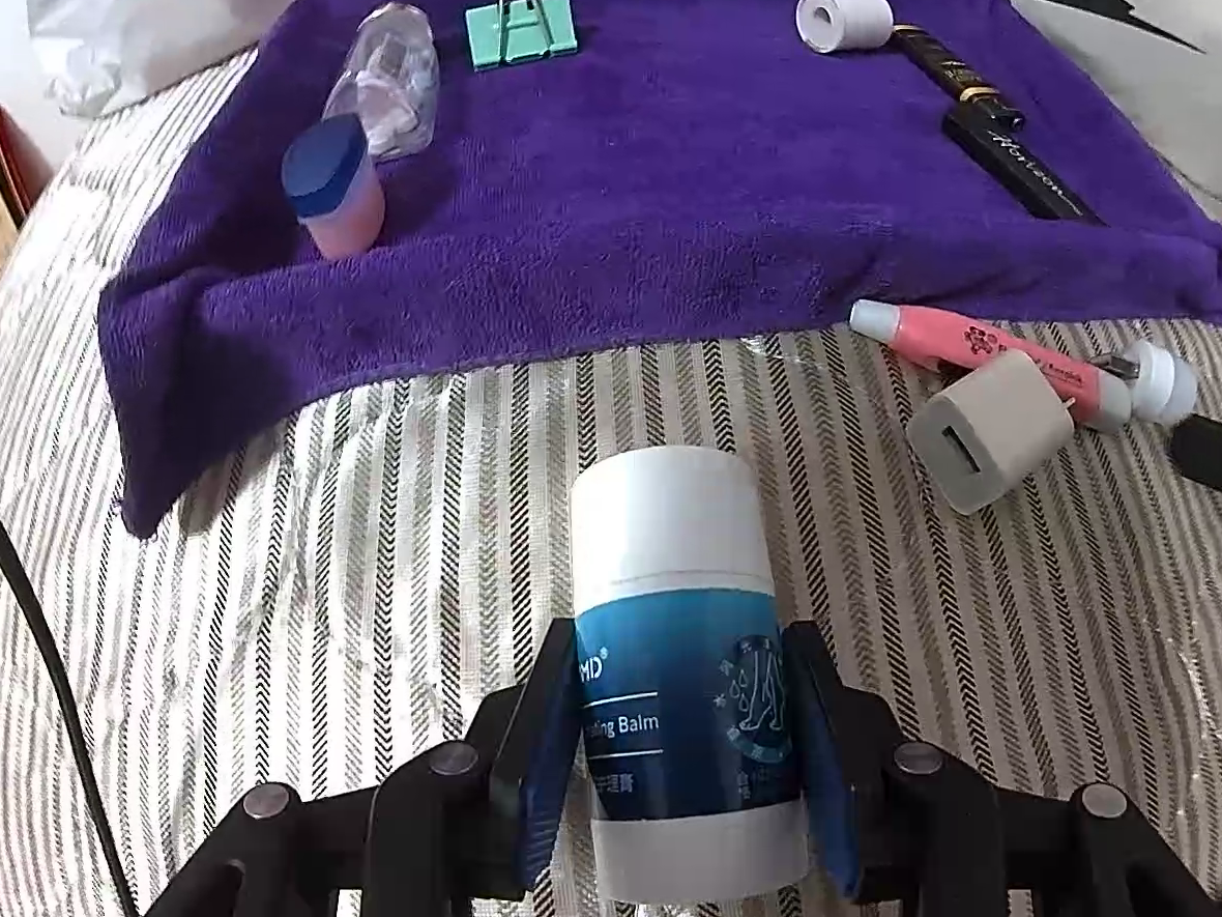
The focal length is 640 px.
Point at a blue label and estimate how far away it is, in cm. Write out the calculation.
Location: (681, 658)
Endpoints: (585, 716), (785, 690)
Size in the image = √((785 - 585)² + (716 - 690)²) = 202 px
True size ≈ 3.2 cm
Depth = focal length × true size / size in the image = 640 × 3.2 / 202 = 10.1 cm
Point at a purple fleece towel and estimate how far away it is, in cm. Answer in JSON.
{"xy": [673, 193], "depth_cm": 17.6}
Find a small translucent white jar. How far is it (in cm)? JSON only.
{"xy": [1163, 377], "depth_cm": 14.5}
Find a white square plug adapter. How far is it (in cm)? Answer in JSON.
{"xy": [987, 436], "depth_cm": 12.5}
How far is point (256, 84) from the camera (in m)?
0.16
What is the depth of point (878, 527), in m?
0.14
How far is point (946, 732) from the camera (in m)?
0.12
